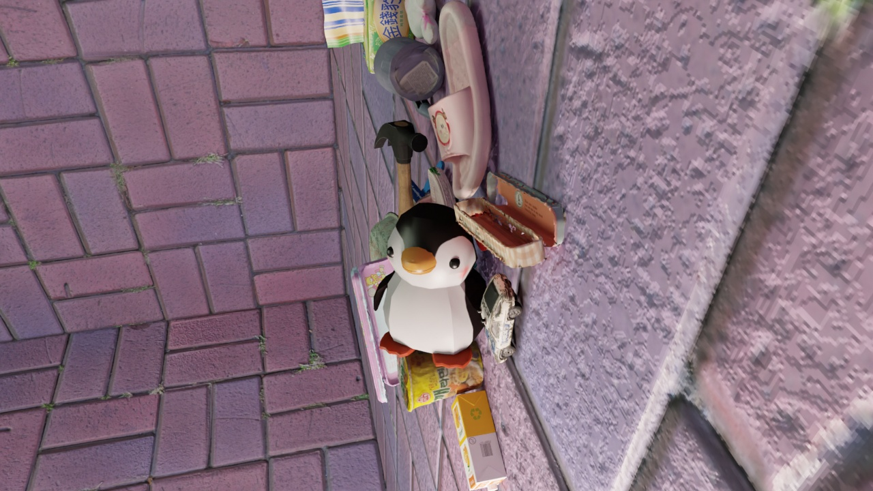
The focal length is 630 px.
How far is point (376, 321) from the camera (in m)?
0.982
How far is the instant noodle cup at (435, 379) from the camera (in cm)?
87.1
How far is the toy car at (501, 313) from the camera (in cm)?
69.1
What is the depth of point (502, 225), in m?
0.577
